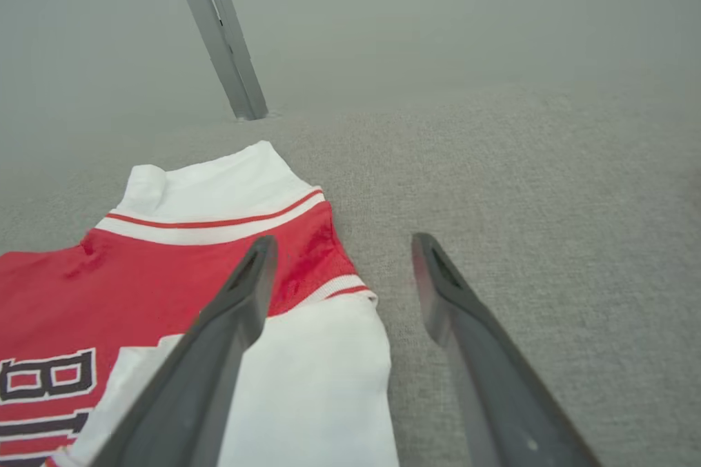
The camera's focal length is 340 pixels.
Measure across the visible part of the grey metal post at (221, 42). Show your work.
Physical size ≈ 7.0 cm
Edge pixels: (207, 48), (242, 35)
Apparent size = √((242 − 207)² + (48 − 35)²) = 37 px
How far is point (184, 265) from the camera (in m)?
0.21
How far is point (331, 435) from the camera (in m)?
0.12
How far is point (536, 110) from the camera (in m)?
0.29
